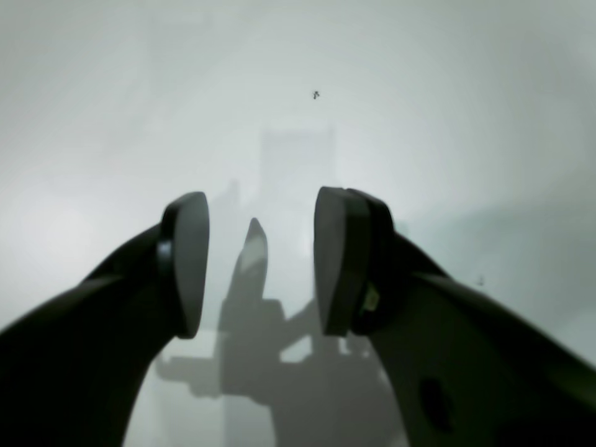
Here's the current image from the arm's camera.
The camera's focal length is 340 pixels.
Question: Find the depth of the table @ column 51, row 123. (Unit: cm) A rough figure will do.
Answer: ~21 centimeters

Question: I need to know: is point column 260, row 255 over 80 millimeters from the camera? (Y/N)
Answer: Y

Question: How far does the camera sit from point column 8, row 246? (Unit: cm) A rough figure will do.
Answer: ~21 centimeters

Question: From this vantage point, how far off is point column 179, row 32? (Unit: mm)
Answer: ~193 millimeters

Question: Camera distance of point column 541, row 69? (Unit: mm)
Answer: ~156 millimeters

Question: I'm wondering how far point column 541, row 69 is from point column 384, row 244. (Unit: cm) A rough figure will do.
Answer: ~14 centimeters

